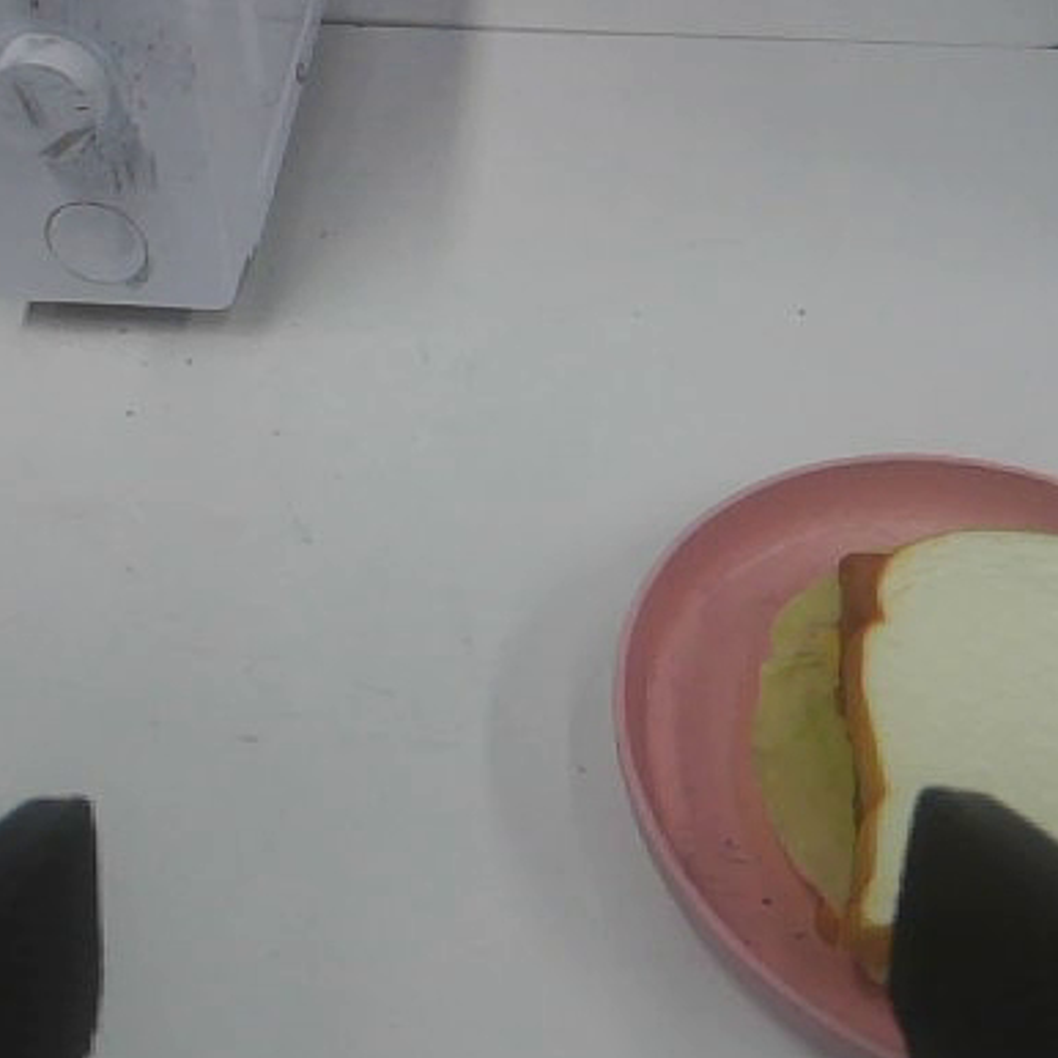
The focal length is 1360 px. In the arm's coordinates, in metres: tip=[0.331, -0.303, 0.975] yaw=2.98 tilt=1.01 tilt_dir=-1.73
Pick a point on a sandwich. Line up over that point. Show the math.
Sandwich: at (1048, 700)
Where the gripper would land: below the image
Error right in the image ≈ 0.150 m
Error up in the image ≈ 0.133 m
Image right, in the arm's axes = (cos(yaw), sin(yaw)) = (cos(2.98), sin(2.98)) = (-0.987, 0.161)
Image up, in the arm's axes = (-sin(yaw), cos(yaw)) = (-0.161, -0.987)
Move = error right · image right + error up · image up = 0.150 · (-0.987, 0.161) + 0.133 · (-0.161, -0.987) = (-0.169, -0.107) m
New position = tip + move = (0.331, -0.303) + (-0.169, -0.107) = (0.162, -0.410) m
Length of the move = √((-0.169)² + (-0.107)²) = 0.200 m
Lined up before moving (within 0.02 m)? 0.200 ≥ 0.02, so no
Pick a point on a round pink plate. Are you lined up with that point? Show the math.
Round pink plate: at (697, 667)
Where the gripper would land: below the image
Error right in the image ≈ 0.068 m
Error up in the image ≈ 0.169 m
Image right, in the arm's axes = (cos(yaw), sin(yaw)) = (cos(2.98), sin(2.98)) = (-0.987, 0.161)
Image up, in the arm's axes = (-sin(yaw), cos(yaw)) = (-0.161, -0.987)
Move = error right · image right + error up · image up = 0.068 · (-0.987, 0.161) + 0.169 · (-0.161, -0.987) = (-0.094, -0.156) m
New position = tip + move = (0.331, -0.303) + (-0.094, -0.156) = (0.237, -0.459) m
Length of the move = √((-0.094)² + (-0.156)²) = 0.182 m
Lined up (within 0.02 m)? 0.182 ≥ 0.02, so no
